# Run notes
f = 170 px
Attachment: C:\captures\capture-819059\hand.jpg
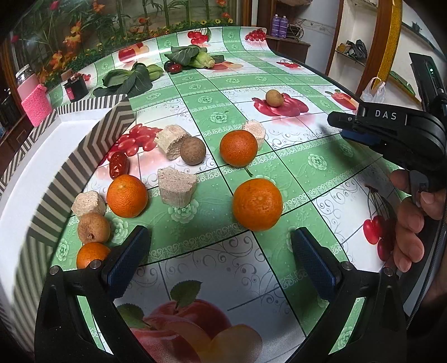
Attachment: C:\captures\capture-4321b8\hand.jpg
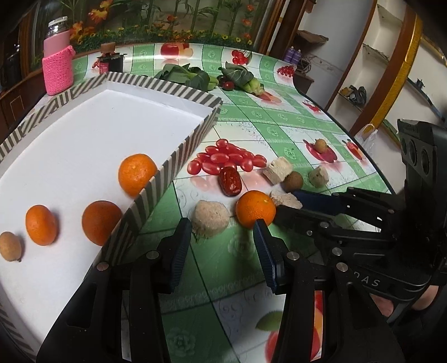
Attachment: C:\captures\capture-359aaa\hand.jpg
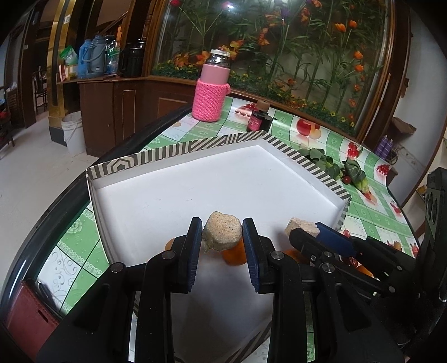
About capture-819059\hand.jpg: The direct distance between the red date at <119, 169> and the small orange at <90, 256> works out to 3.2 in.
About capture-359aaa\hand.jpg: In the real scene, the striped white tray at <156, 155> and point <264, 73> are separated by 45.8 in, point to point.
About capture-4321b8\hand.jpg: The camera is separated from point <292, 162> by 8.6 in.
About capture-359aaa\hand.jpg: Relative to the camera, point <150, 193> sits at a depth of 7.7 in.
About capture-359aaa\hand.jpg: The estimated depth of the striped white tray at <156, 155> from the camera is 8.3 in.
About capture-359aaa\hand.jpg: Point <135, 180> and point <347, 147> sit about 24.3 in from each other.
